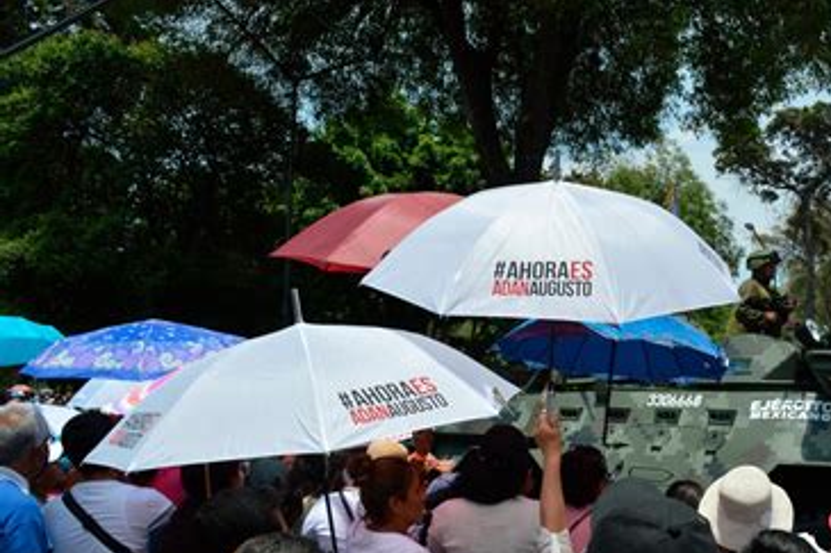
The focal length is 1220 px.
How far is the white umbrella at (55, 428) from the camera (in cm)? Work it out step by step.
Opposite edges: (53, 404), (53, 461)
Actual size ≈ 34.6 cm
Apparent size = 461 − 404 = 57 px
Distance = focal length × actual size / apparent size = 1220 × 34.6 / 57 = 740.6 cm
